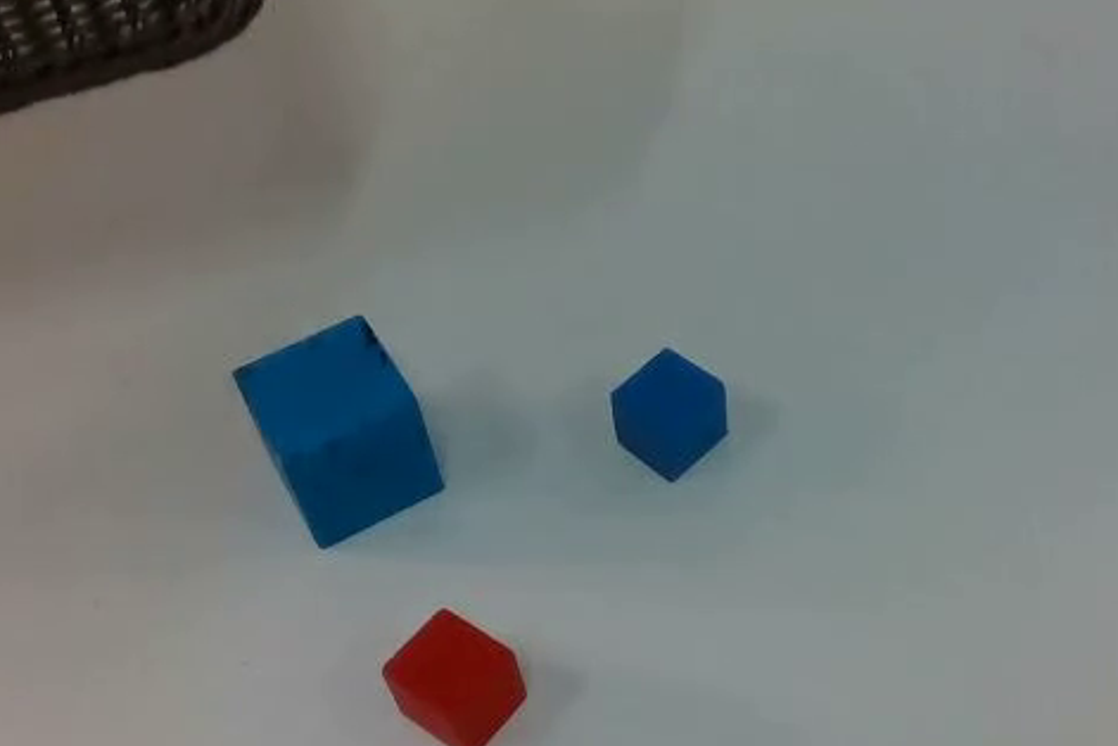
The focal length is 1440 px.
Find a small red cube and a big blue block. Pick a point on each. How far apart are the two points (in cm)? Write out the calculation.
Small red cube: at (454, 678), depth ≈ 43.3 cm
Big blue block: at (338, 416), depth ≈ 47.5 cm
Offset across the image ≈ 9.1 cm
Depth offset = 47.5 − 43.3 = 4.2 cm
Straight-line distance = √(offset across the image² + depth offset²) = √(9.1² + 4.2²) = 10.0 cm
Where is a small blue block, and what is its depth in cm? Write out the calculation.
Pixel: (670, 405)
Opposite edges: (632, 451), (709, 374)
Apparent size = √((709 − 632)² + (451 − 374)²) = 109 px
Real size ≈ 3.9 cm
Distance from the camera = focal length × real size / apparent size = 1440 × 3.9 / 109 = 51.5 cm
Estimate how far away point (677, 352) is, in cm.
55.0
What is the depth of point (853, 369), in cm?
53.5
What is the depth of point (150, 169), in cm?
65.6
